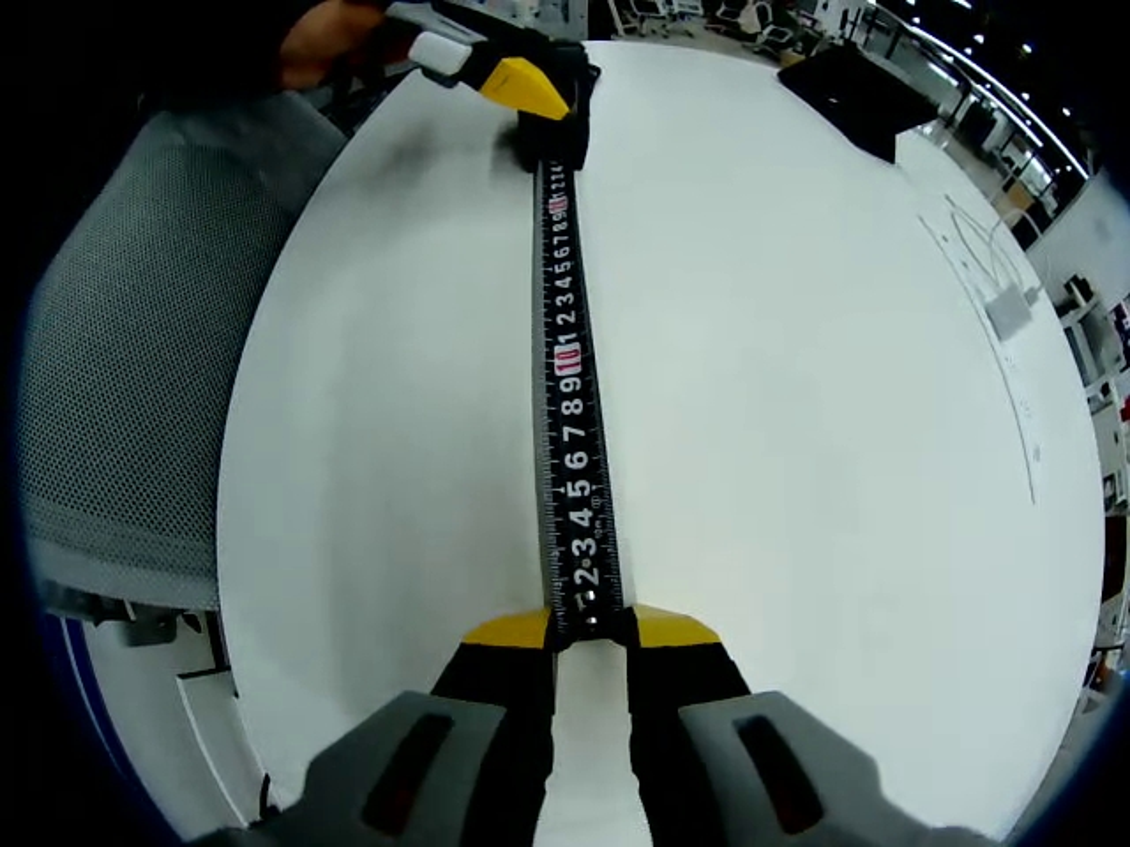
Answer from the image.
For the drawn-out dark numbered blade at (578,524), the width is 24 mm.
